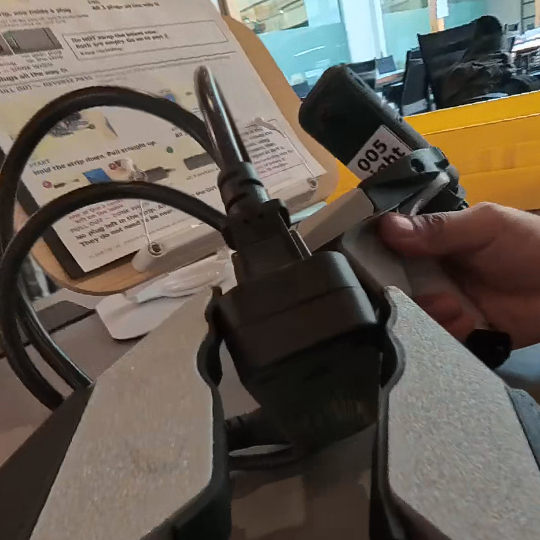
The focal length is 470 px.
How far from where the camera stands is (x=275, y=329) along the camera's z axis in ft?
0.376

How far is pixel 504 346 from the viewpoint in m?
0.252

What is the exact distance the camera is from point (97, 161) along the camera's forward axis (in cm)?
42.5

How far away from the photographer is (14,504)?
68 millimetres

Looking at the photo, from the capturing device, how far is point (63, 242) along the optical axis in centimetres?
38.2

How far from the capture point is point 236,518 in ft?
0.721

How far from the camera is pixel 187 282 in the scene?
561 mm

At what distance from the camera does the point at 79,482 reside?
2.81 inches

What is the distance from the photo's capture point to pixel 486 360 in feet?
0.834
